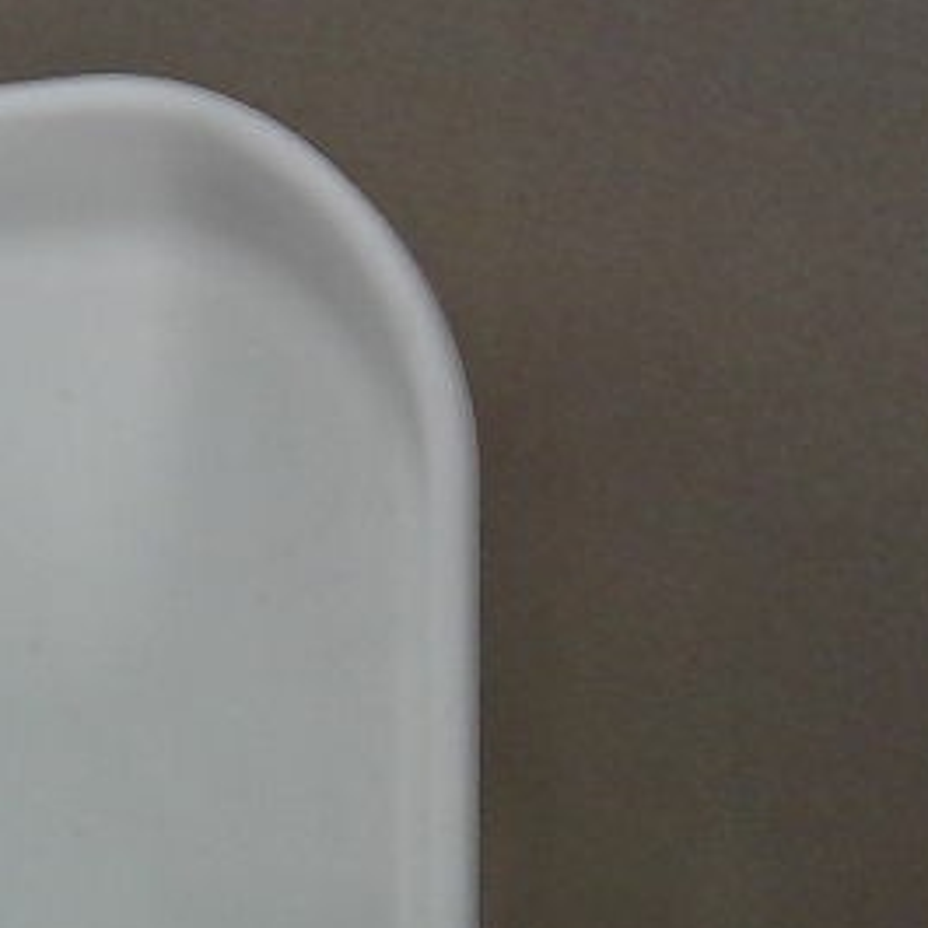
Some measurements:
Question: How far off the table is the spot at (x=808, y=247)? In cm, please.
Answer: 0

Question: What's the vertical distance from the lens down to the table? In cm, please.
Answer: 16

